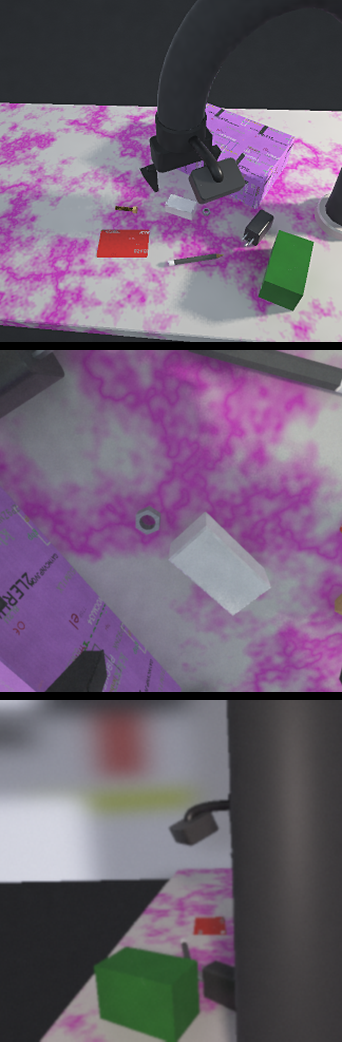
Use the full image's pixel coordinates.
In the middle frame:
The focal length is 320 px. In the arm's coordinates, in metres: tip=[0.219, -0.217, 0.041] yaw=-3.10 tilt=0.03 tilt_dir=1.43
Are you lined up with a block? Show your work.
Block: at (218, 564)
Going straight down, the gripper lands at: (215, 576)
Offset right in the image ≈ 0.002 m
Offset up in the image ≈ 0.007 m
Image right, in the arm's axes = (cos(yaw), sin(yaw)) = (cos(-3.10), sin(-3.10)) = (-0.999, -0.042)
Image up, in the arm's axes = (-sin(yaw), cos(yaw)) = (0.042, -0.999)
Move = offset right × image right + offset up × image up = 0.002 × (-0.999, -0.042) + 0.007 × (0.042, -0.999) = (-0.002, -0.007) m
Target = tip + move = (0.219, -0.217) + (-0.002, -0.007) = (0.217, -0.224) m
Distance to move = √((-0.002)² + (-0.007)²) = 0.007 m
Lined up (within 0.02 m)? 0.007 < 0.02, so yes
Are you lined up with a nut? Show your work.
Nut: at (144, 526)
Going straight down, the gripper lands at: (215, 576)
Offset right in the image ≈ -0.039 m
Offset up in the image ≈ 0.021 m
Image right, in the arm's axes = (cos(yaw), sin(yaw)) = (cos(-3.10), sin(-3.10)) = (-0.999, -0.042)
Image up, in the arm's axes = (-sin(yaw), cos(yaw)) = (0.042, -0.999)
Move = offset right × image right + offset up × image up = -0.039 × (-0.999, -0.042) + 0.021 × (0.042, -0.999) = (0.040, -0.019) m
Target = tip + move = (0.219, -0.217) + (0.040, -0.019) = (0.259, -0.236) m
Distance to move = √(0.040² + (-0.019)²) = 0.044 m
Lined up (within 0.02 m)? 0.044 ≥ 0.02, so no
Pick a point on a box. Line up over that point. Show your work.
Box: at (28, 618)
Going straight down, the gripper lands at: (215, 576)
Offset right in the image ≈ -0.086 m
Offset up in the image ≈ -0.005 m
Image right, in the arm's axes = (cos(yaw), sin(yaw)) = (cos(-3.10), sin(-3.10)) = (-0.999, -0.042)
Image up, in the arm's axes = (-sin(yaw), cos(yaw)) = (0.042, -0.999)
Move = offset right × image right + offset up × image up = -0.086 × (-0.999, -0.042) + (-0.005) × (0.042, -0.999) = (0.086, 0.009) m
Target = tip + move = (0.219, -0.217) + (0.086, 0.009) = (0.305, -0.208) m
Distance to move = √(0.086² + 0.009²) = 0.086 m
Lined up already (within 0.02 m)? 0.086 ≥ 0.02, so no
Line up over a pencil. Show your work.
Pencil: at (291, 368)
Going straight down, the gripper lands at: (215, 576)
Offset right in the image ≈ 0.031 m
Offset up in the image ≈ 0.099 m
Image right, in the arm's axes = (cos(yaw), sin(yaw)) = (cos(-3.10), sin(-3.10)) = (-0.999, -0.042)
Image up, in the arm's axes = (-sin(yaw), cos(yaw)) = (0.042, -0.999)
Move = offset right × image right + offset up × image up = 0.031 × (-0.999, -0.042) + 0.099 × (0.042, -0.999) = (-0.027, -0.100) m
Target = tip + move = (0.219, -0.217) + (-0.027, -0.100) = (0.192, -0.317) m
Distance to move = √((-0.027)² + (-0.100)²) = 0.104 m
Lined up already (within 0.02 m)? 0.104 ≥ 0.02, so no
